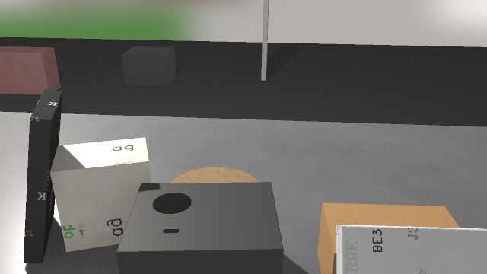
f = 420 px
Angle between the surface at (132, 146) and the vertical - 90°
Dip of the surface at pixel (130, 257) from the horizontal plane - 90°
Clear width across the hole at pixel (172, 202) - 0.03 m
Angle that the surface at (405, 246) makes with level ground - 56°
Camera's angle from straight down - 66°
